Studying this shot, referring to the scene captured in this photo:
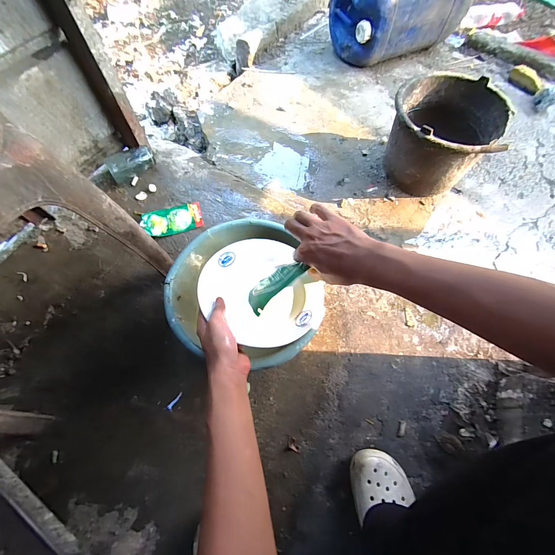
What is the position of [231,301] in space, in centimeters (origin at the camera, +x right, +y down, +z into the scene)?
(-7.7, 3.9, 46.5)

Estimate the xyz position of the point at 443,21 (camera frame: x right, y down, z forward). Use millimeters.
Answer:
(663, -1024, 1116)

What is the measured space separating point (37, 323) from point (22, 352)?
0.217ft

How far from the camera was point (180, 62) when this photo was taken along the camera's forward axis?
1.497m

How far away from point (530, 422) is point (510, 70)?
143.3cm

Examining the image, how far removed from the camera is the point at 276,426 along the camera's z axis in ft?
1.869

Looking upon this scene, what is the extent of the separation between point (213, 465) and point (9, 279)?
749 mm

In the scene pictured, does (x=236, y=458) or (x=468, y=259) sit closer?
(x=236, y=458)

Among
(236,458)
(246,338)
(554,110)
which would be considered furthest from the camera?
(554,110)

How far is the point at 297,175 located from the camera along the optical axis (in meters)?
0.921

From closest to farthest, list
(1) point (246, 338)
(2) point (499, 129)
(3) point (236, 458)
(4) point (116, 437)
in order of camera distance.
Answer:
(3) point (236, 458) → (1) point (246, 338) → (4) point (116, 437) → (2) point (499, 129)

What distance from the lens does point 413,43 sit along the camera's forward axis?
1.149m

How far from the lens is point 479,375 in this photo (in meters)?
0.605

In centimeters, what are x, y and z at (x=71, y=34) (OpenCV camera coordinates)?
(-47.8, -56.3, 64.9)

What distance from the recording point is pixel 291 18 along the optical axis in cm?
127.4

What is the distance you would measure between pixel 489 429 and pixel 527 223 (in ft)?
2.159

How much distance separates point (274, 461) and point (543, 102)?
5.077ft

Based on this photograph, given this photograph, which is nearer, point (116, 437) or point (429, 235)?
point (116, 437)

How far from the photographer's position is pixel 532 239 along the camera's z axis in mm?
833

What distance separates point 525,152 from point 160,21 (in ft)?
6.913

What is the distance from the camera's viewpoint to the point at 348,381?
1.989ft

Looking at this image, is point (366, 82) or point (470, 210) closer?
point (470, 210)

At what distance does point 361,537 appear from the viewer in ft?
1.574
